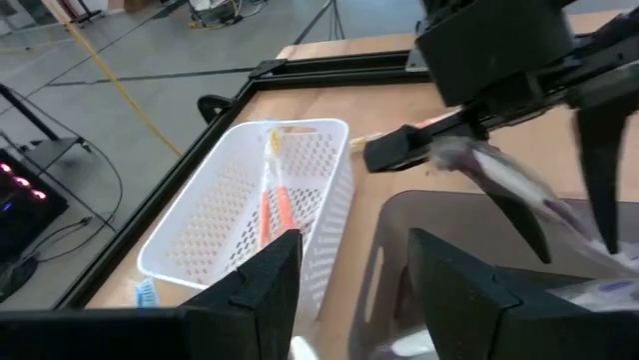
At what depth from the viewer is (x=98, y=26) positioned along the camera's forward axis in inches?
205.78

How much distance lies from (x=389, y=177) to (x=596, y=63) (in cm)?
22.9

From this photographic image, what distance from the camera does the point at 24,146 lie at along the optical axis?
2596 millimetres

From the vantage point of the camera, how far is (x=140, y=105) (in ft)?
9.267

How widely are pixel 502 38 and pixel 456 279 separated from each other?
3.98 inches

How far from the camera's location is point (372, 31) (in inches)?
102.03

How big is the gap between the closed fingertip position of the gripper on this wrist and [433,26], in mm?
99

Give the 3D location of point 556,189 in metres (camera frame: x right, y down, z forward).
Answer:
(0.221, 0.006, 0.302)

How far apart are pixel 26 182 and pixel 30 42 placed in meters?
5.118

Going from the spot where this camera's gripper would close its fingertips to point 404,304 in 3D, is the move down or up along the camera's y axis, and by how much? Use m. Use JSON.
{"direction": "down", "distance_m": 0.080}

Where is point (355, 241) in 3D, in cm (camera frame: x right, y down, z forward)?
(3.4, 5.8, 32.1)

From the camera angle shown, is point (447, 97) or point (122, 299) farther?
point (122, 299)

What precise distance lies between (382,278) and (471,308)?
173 mm

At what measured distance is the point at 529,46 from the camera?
12.2 centimetres

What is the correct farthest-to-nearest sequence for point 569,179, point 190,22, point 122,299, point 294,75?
point 190,22 → point 294,75 → point 122,299 → point 569,179

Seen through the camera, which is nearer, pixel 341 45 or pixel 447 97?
pixel 447 97

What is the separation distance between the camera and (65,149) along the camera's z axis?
234.5cm

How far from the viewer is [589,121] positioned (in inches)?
5.77

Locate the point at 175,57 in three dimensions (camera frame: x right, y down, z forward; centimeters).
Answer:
(-157.3, -134.4, 344.0)

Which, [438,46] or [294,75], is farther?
[294,75]

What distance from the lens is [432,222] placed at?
0.252 meters

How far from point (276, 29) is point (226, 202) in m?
3.273

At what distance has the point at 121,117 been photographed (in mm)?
2769

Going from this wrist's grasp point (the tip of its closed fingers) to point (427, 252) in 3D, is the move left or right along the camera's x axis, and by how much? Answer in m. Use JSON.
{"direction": "right", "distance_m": 0.019}

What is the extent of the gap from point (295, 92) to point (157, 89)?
9.607ft

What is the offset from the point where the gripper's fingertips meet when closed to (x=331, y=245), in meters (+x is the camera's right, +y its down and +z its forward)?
(-0.001, 0.037, 0.181)

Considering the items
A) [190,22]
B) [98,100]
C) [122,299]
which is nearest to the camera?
[122,299]
